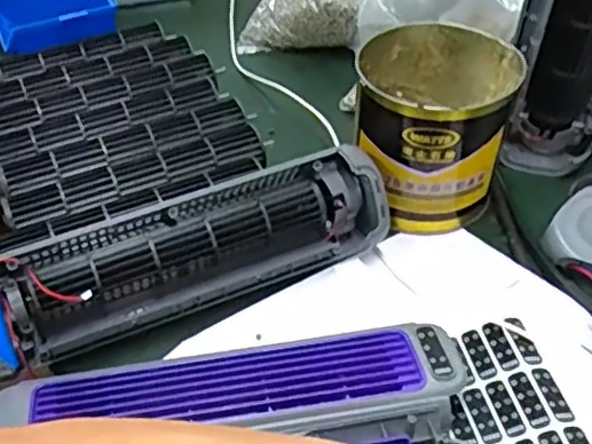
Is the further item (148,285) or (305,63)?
(305,63)

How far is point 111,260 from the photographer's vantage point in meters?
0.475

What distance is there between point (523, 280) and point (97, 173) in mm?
341

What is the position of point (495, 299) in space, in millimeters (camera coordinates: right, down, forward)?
(143, 56, 517)

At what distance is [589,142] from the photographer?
61.8 cm

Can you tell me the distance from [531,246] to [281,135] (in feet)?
0.830

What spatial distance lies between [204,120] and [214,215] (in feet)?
0.468

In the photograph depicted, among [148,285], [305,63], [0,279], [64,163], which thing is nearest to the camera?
[0,279]

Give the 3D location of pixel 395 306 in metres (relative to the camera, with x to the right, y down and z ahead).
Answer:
(0.075, 0.065, 0.539)

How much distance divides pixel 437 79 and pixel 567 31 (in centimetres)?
10.5

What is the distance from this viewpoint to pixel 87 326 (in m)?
0.478

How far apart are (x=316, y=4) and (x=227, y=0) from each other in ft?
0.511

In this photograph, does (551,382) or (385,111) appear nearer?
(551,382)

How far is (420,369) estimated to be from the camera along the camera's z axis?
0.445 m

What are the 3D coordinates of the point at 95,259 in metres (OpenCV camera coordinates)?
(-0.140, 0.026, 0.472)

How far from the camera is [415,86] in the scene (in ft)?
2.009

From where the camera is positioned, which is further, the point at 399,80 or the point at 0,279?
the point at 399,80

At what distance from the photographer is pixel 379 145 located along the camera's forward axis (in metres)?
0.541

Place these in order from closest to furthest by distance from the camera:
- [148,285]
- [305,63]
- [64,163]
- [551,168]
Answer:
1. [148,285]
2. [64,163]
3. [551,168]
4. [305,63]

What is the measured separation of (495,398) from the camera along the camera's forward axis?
1.479 ft

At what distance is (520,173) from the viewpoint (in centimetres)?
62.3

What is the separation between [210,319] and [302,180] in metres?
0.126

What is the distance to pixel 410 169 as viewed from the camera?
0.534m
